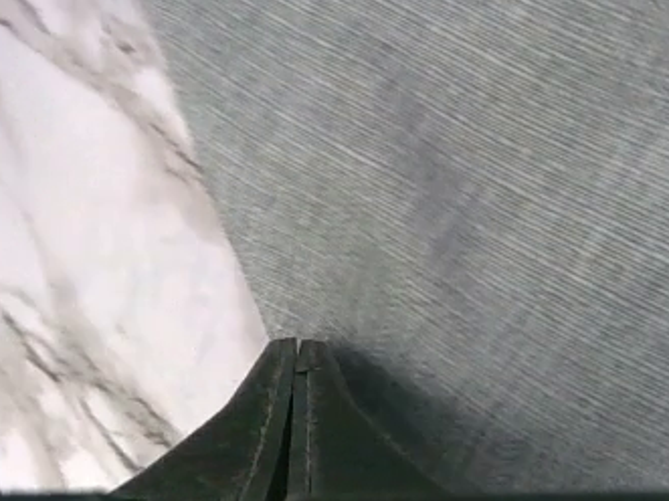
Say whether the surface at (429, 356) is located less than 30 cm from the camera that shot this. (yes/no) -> Yes.
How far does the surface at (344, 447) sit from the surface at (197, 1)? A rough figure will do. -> 11 cm.
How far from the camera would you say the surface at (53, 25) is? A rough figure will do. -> 21 cm.
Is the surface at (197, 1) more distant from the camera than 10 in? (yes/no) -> No.
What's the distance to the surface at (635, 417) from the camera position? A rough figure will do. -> 13 cm.
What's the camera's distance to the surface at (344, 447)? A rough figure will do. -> 9 cm.
